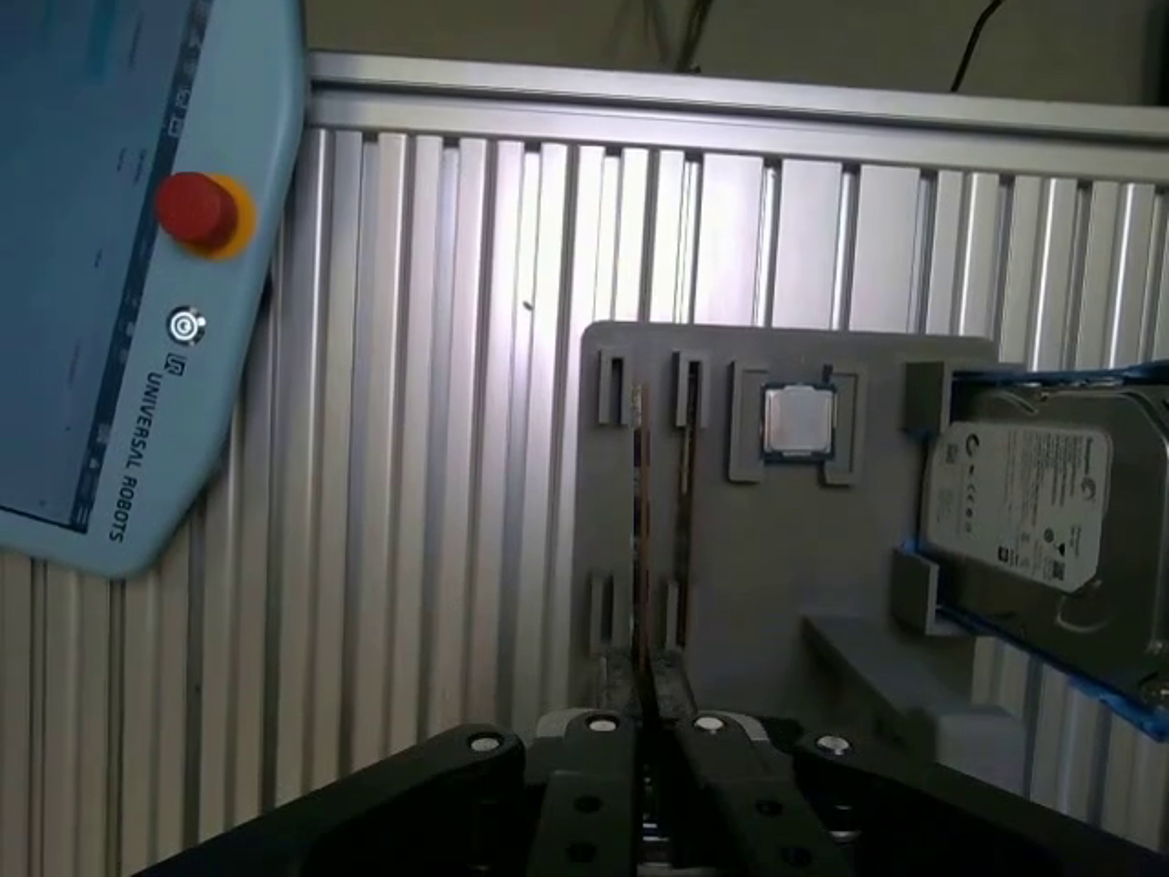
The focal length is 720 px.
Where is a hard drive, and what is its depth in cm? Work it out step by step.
Position in the image: (1045, 512)
Opposite edges: (1044, 382), (1044, 656)
Apparent size = 656 - 382 = 274 px
True size ≈ 10.2 cm
Depth = focal length * true size / apparent size = 720 * 10.2 / 274 = 26.8 cm
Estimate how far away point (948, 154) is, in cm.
35.3
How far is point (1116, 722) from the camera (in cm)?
37.9
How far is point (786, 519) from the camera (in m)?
0.357
